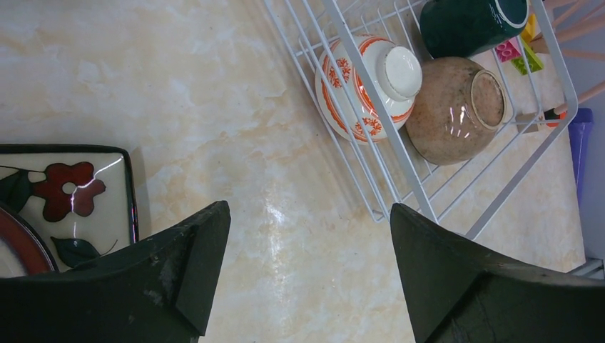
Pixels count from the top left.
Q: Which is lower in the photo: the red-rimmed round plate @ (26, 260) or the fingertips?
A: the red-rimmed round plate @ (26, 260)
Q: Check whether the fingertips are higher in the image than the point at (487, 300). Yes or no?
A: yes
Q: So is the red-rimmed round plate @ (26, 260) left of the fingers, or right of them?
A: left
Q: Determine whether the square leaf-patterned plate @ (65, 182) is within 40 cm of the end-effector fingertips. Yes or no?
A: yes
